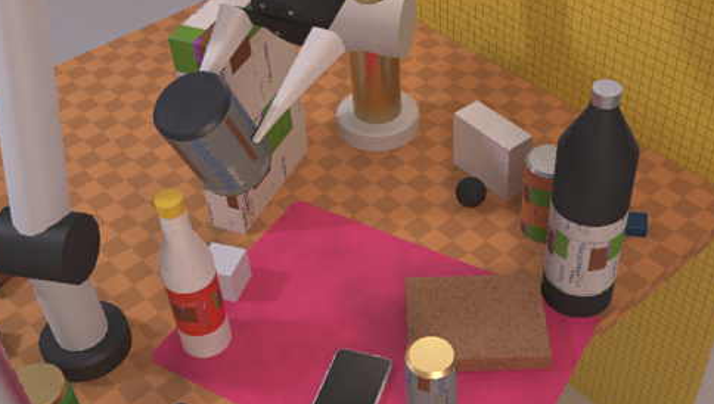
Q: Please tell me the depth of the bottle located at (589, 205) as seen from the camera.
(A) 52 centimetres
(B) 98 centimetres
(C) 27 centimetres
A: B
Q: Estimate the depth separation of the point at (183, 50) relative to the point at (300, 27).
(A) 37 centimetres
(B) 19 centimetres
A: B
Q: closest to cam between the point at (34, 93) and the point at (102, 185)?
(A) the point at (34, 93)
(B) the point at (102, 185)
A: A
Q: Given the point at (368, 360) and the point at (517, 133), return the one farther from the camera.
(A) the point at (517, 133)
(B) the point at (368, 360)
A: A
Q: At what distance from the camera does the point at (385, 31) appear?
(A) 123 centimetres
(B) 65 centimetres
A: A
